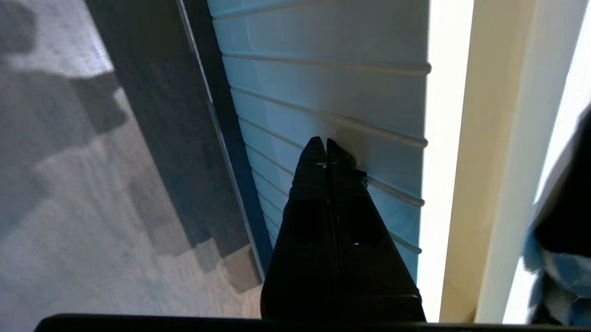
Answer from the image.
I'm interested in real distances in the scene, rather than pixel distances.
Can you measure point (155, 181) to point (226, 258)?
21.8 centimetres
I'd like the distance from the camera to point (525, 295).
20.2 centimetres
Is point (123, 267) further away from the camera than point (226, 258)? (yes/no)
No
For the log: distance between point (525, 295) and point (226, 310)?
57.4 centimetres
